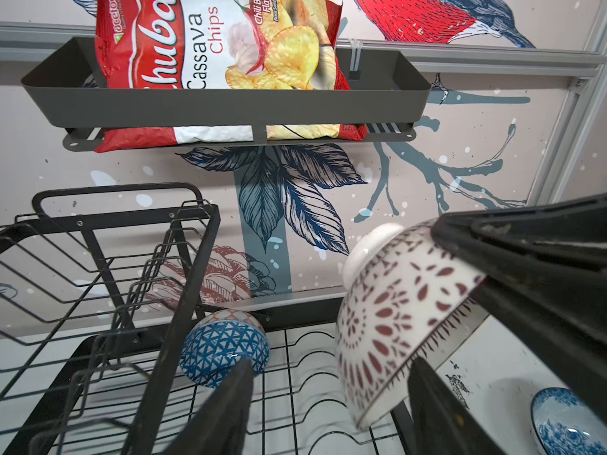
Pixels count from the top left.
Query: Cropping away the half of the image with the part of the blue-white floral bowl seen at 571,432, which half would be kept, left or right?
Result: Left
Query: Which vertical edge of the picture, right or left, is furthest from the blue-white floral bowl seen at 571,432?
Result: Left
